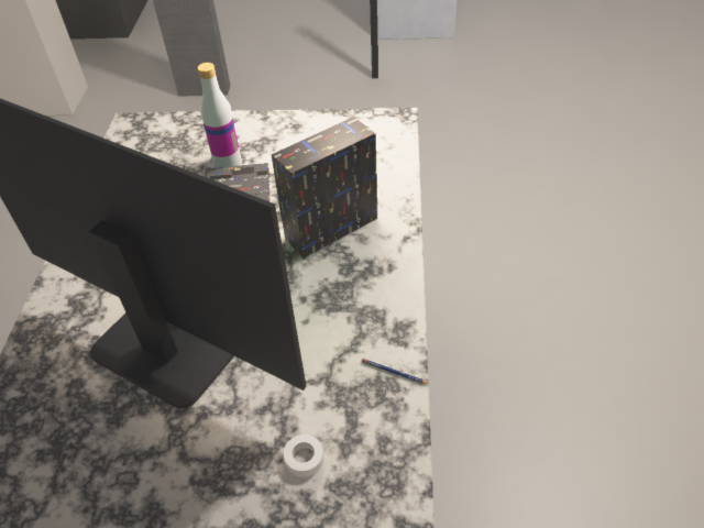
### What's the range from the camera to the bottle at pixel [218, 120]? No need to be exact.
The depth is 1.3 meters.

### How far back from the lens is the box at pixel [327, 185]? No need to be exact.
Roughly 1.2 meters from the viewpoint.

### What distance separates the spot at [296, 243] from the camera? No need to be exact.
It's 1.2 meters away.

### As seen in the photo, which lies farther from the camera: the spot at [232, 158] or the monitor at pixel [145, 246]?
The spot at [232, 158] is further away.

